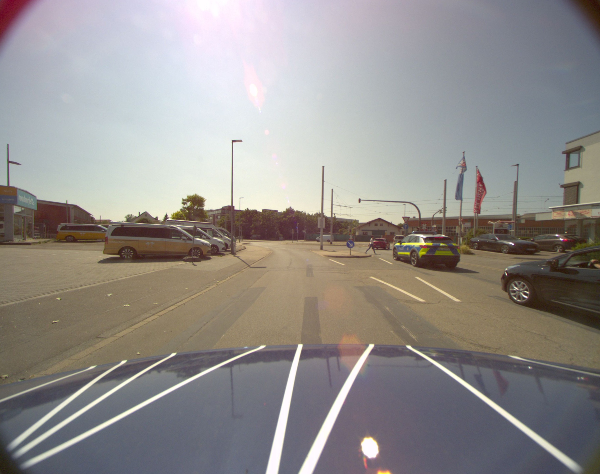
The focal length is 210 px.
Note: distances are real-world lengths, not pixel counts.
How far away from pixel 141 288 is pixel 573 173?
36.0m

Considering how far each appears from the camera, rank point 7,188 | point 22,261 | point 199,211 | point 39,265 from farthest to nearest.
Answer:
point 199,211, point 7,188, point 22,261, point 39,265

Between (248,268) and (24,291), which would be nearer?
(24,291)

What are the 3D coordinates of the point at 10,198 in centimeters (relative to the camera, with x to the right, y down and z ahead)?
(-2295, -327, 1666)

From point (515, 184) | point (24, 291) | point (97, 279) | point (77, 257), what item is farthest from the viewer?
point (515, 184)

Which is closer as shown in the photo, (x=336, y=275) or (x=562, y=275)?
(x=562, y=275)

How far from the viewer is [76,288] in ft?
19.7

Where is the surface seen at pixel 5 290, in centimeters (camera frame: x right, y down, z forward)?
(-790, 136, 562)

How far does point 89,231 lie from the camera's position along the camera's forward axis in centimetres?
2344

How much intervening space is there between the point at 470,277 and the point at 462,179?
1105 cm

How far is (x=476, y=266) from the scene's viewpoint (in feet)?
37.3

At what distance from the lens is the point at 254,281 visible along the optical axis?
8313 millimetres

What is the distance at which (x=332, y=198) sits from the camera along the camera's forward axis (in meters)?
37.4

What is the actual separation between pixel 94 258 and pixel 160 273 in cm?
661

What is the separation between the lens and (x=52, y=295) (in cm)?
537

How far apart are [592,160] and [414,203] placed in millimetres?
14817

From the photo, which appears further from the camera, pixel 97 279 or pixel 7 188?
pixel 7 188

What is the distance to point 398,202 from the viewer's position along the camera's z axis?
2825 cm

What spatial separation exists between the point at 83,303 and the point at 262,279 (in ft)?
16.7

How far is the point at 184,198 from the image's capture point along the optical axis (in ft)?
198

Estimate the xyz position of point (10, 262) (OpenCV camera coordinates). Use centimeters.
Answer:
(-1308, 106, 950)

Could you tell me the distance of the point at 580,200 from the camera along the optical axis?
803 inches

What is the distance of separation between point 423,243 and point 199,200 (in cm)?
6444
